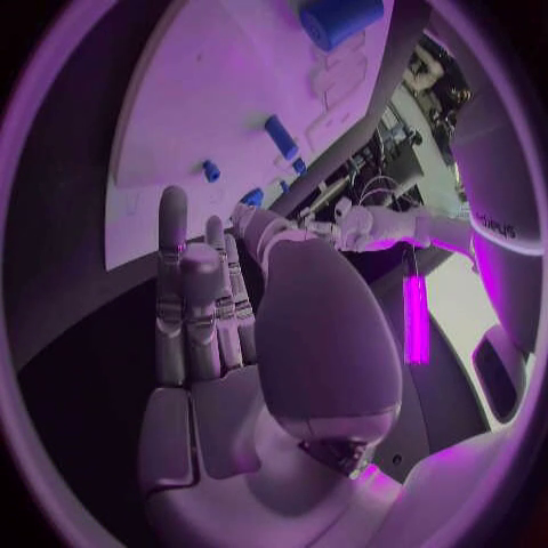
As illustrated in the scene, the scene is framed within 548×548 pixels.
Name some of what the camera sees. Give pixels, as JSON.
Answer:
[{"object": "thick cylinder", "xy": [339, 17]}]

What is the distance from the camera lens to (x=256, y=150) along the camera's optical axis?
0.173 meters

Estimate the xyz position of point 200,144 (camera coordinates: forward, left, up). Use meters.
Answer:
(0.109, 0.062, 0.091)

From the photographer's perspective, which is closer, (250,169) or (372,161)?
(250,169)

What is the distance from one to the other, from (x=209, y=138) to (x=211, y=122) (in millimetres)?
14

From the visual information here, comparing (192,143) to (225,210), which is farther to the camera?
(225,210)

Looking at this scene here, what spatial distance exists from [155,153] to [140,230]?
8.0 cm

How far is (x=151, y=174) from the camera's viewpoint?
0.307 feet

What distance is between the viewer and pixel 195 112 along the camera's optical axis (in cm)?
8.1

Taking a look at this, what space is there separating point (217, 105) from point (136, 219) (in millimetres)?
113

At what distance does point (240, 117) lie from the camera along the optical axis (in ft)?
0.369

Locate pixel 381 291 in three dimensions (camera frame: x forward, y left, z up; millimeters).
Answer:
(2271, -1953, -259)

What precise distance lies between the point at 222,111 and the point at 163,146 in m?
0.051

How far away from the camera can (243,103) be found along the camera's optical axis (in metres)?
0.101

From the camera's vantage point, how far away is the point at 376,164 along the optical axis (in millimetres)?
625

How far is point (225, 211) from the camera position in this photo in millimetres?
263

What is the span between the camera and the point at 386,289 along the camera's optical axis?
7.276 feet

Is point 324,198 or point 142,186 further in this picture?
point 324,198
